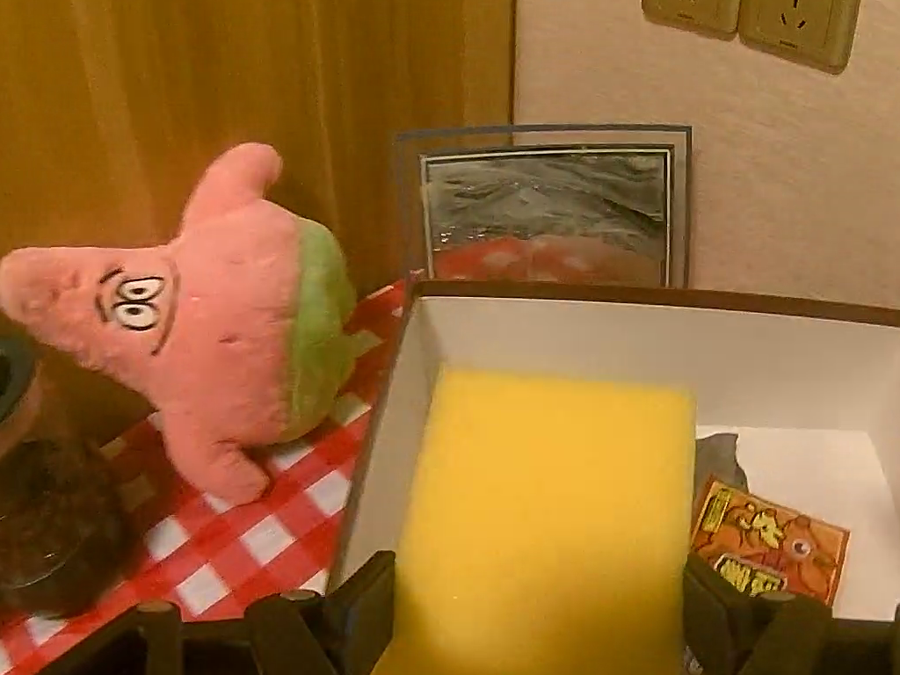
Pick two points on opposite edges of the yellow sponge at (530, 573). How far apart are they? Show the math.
Real size ~ 6.0 cm
Opposite edges: (397, 560), (680, 588)
Size in the image = sqrt((680 - 397)**2 + (588 - 560)**2) = 284 px
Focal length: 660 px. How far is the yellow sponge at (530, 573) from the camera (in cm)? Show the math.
Depth = focal length * real size / size in the image = 660 * 6.0 / 284 = 13.9 cm
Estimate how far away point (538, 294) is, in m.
0.39
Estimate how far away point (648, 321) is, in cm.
39.8
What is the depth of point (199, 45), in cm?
33.8
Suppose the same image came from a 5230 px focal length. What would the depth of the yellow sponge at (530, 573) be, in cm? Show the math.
Depth = focal length * real size / size in the image = 5230 * 6.0 / 284 = 110.5 cm
